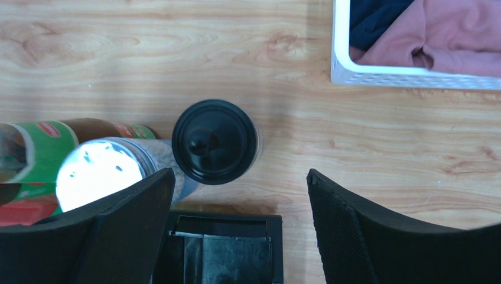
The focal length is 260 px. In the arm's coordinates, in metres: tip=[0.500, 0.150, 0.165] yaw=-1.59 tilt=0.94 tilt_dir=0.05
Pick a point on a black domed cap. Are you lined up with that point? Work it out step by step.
Black domed cap: at (225, 122)
Going straight down, the gripper lands at: (243, 171)
Gap right in the picture ≈ -0.013 m
Gap up in the picture ≈ 0.033 m
Picture right, in the arm's axes = (cos(yaw), sin(yaw)) = (cos(-1.59), sin(-1.59)) = (-0.019, -1.000)
Picture up, in the arm's axes = (-sin(yaw), cos(yaw)) = (1.000, -0.019)
Move = gap right · picture right + gap up · picture up = -0.013 · (-0.019, -1.000) + 0.033 · (1.000, -0.019) = (0.033, 0.012) m
Target = tip + move = (0.500, 0.150) + (0.033, 0.012) = (0.533, 0.162) m
Distance to move = √(0.033² + 0.012²) = 0.035 m
Lined up (within 0.02 m)? 0.035 ≥ 0.02, so no
